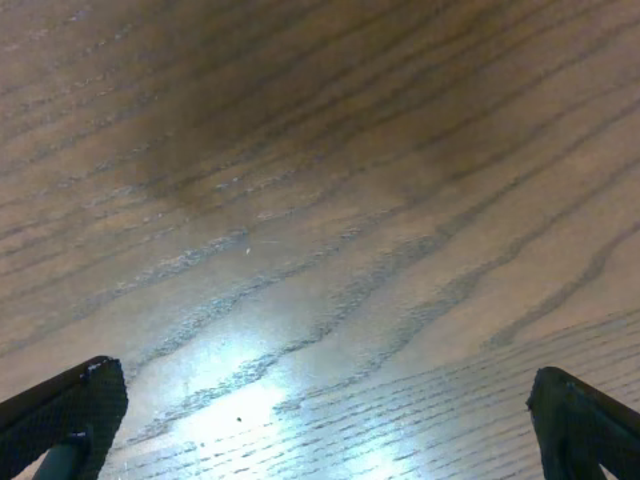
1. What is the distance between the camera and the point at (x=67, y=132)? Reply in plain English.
Depth: 13.8 cm.
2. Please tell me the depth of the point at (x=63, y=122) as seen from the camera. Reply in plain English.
The point at (x=63, y=122) sits about 13.8 cm away.
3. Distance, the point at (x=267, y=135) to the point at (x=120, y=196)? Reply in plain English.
It comes to 5.3 cm.
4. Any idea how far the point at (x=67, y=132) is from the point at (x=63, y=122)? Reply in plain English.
~0.3 cm
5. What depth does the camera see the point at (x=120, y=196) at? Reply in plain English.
Maybe 14.2 cm.
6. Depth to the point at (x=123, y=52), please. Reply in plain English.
It's 13.4 cm away.
